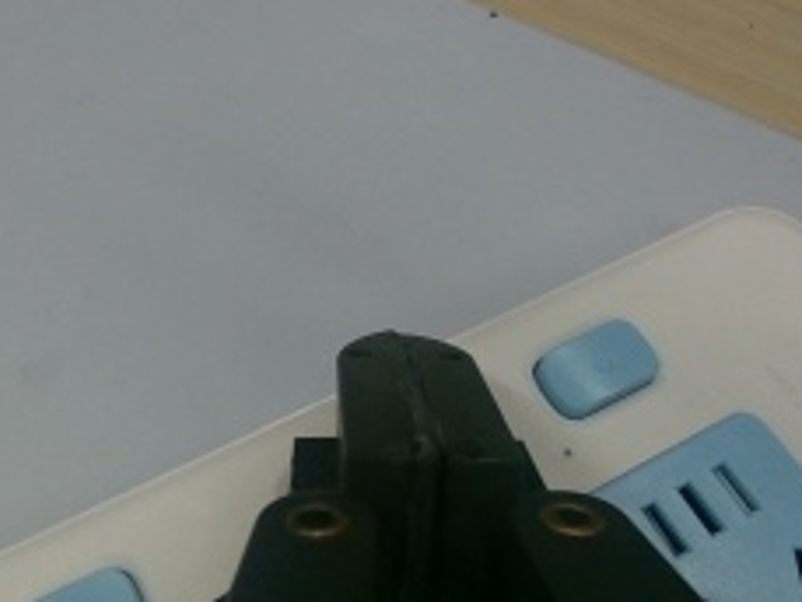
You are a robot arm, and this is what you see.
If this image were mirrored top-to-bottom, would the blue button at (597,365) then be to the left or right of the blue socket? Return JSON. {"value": "left"}
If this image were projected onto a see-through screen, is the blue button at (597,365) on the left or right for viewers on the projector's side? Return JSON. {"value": "right"}
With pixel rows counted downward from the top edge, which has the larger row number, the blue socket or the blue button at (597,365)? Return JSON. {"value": "the blue socket"}
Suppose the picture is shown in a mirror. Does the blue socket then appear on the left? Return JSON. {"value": "yes"}
